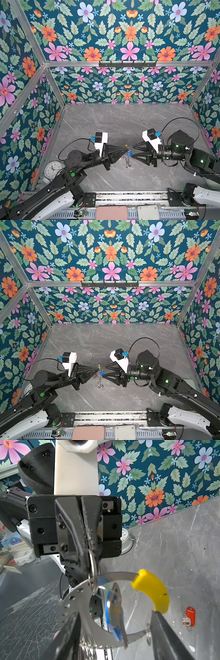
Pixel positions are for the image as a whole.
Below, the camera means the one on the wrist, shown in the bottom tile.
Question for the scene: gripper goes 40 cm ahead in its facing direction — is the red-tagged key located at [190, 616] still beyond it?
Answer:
No.
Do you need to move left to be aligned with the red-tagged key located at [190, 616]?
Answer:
No.
